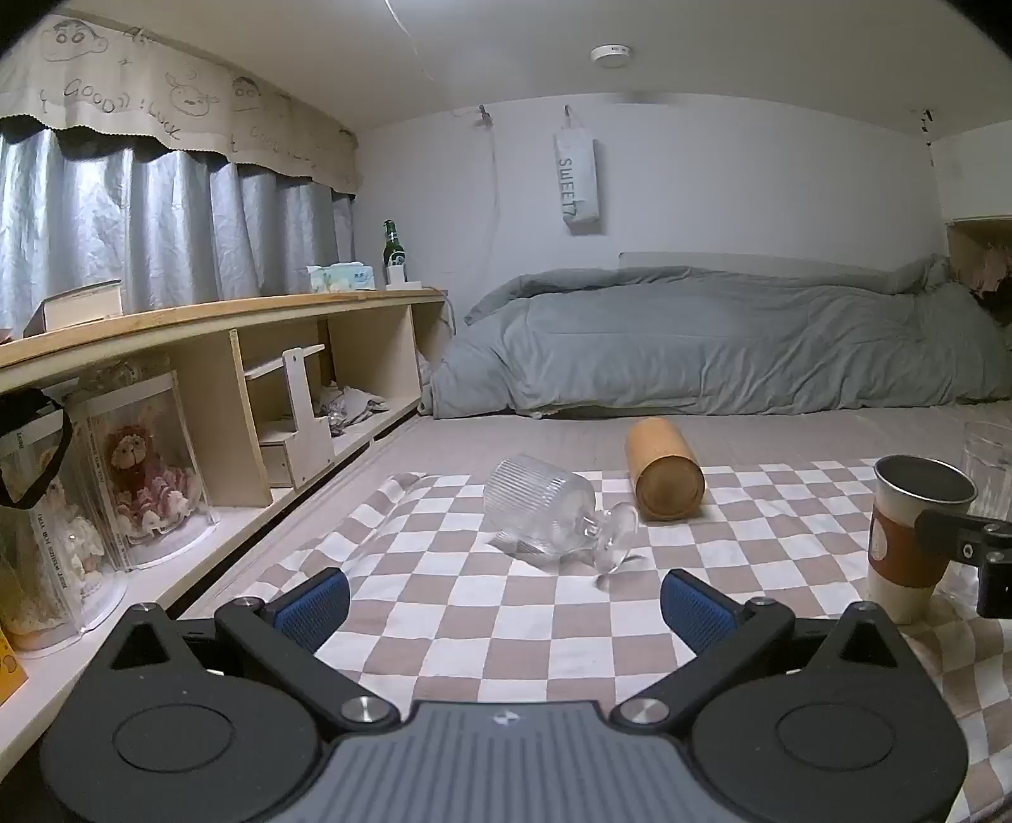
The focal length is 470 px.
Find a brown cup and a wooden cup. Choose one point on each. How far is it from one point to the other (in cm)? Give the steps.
Brown cup: at (904, 575), depth ≈ 22.8 cm
Wooden cup: at (665, 475), depth ≈ 43.5 cm
Offset across the image ≈ 13.4 cm
Depth offset = 43.5 − 22.8 = 20.7 cm
Distance = √(offset across the image² + depth offset²) = √(13.4² + 20.7²) = 24.7 cm
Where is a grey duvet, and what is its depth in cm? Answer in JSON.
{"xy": [680, 341], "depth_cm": 109.5}
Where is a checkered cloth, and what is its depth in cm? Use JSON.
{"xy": [451, 615], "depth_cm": 34.0}
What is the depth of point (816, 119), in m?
1.05
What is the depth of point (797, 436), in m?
0.87
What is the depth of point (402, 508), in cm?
53.1
